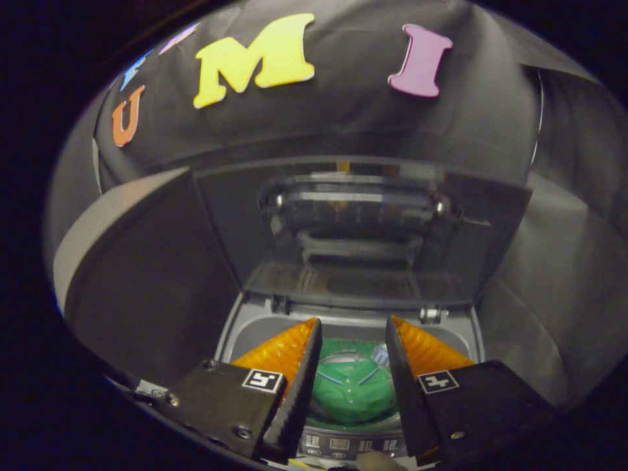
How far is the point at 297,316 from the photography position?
29.0 centimetres

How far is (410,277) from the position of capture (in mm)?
234

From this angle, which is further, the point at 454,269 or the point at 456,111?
the point at 456,111

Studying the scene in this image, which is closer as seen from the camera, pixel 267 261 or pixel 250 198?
pixel 250 198

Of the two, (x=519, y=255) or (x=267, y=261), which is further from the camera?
(x=519, y=255)

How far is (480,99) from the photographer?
30.0 cm

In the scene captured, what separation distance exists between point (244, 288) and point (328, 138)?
45.3 cm

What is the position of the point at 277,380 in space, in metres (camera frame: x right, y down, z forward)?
(-0.020, 0.069, 0.067)

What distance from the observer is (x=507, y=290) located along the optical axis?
1.368 ft

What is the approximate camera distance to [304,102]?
16.98 inches

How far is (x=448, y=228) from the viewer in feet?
0.58

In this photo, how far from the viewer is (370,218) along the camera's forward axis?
0.19 meters

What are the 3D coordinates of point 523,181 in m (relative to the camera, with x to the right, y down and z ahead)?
(0.575, -0.188, 0.348)

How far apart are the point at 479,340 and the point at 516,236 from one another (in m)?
0.45

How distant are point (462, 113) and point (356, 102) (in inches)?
11.46

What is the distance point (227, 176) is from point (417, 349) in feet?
0.77

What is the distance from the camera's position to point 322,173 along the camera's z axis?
18.0cm
